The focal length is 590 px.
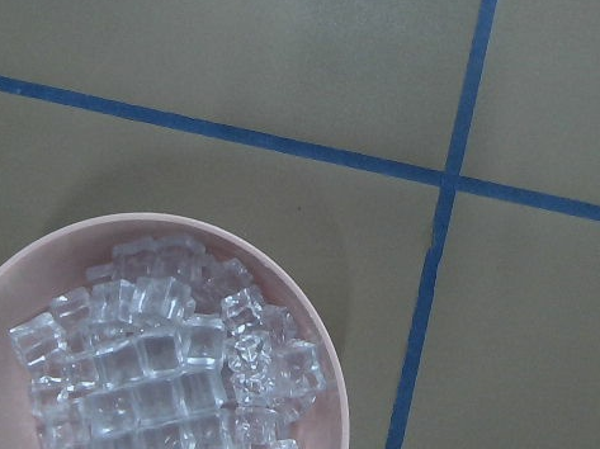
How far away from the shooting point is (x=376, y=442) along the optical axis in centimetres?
37.8

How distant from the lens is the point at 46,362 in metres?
0.331

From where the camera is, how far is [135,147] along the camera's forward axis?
381 millimetres

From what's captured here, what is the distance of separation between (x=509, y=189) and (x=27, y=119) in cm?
31.9

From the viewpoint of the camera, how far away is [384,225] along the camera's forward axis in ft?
1.246

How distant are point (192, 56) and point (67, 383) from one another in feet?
0.710

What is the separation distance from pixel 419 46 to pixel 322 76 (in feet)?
0.216

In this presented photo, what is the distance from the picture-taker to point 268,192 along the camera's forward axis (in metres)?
0.380

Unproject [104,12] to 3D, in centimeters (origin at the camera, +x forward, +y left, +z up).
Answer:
(38.3, 13.1, 14.3)

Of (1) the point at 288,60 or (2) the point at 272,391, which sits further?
(1) the point at 288,60

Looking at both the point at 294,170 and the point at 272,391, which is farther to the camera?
the point at 294,170

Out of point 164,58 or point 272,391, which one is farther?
point 164,58

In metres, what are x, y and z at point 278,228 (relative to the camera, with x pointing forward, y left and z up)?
(0.380, 0.014, -0.003)

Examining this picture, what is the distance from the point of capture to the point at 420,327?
379 mm

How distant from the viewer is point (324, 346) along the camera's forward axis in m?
0.284

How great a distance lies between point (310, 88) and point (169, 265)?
0.150 m

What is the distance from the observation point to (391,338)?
1.242 feet

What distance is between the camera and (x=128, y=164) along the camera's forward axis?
0.381m

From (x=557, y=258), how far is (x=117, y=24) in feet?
1.065

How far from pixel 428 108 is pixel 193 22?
16.5 cm

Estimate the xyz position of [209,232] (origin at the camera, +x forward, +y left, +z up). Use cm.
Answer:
(28.8, 4.4, -0.4)
